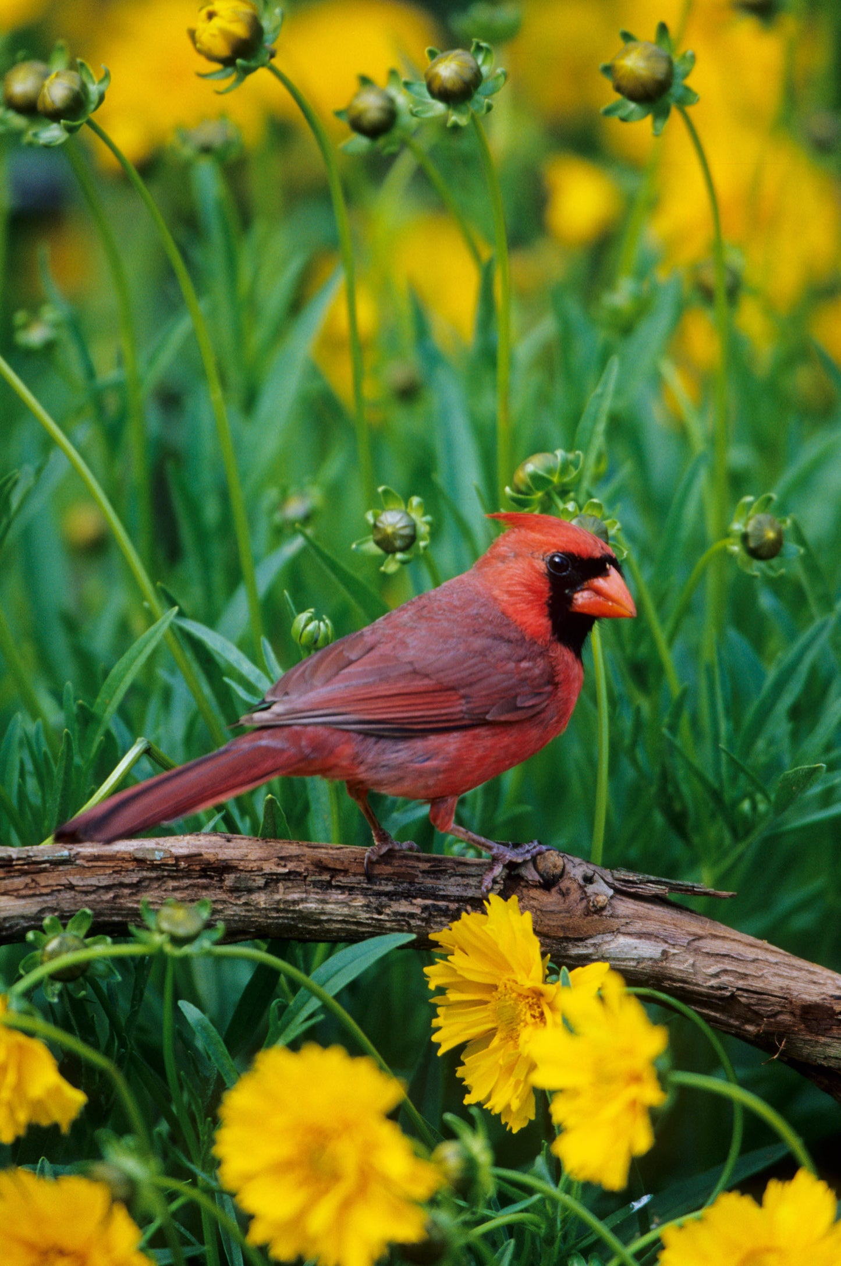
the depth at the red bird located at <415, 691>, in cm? About 67 cm from the camera.
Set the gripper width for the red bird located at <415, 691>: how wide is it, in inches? 3 in wide.
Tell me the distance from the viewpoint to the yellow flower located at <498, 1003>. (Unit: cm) It's 62 cm away.
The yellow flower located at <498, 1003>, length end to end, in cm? Estimated 7 cm.
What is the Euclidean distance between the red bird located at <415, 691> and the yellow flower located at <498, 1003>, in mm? I get 108 mm.
